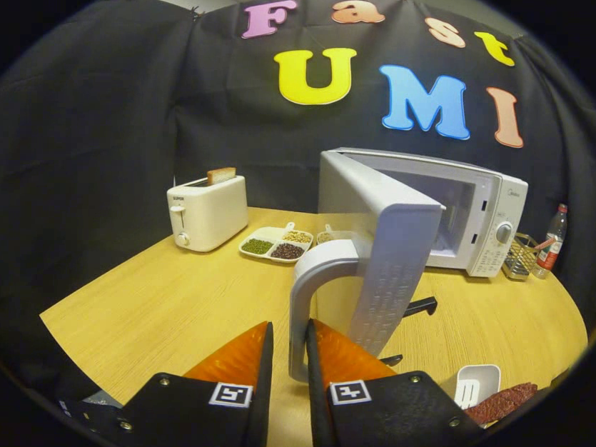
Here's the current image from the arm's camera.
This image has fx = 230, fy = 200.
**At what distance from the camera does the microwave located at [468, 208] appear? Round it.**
0.36 m

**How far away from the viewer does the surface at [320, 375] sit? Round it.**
0.08 m

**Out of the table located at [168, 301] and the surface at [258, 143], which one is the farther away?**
The surface at [258, 143]

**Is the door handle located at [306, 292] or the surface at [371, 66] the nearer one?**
The door handle located at [306, 292]

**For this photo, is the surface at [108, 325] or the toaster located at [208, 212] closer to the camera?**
The surface at [108, 325]

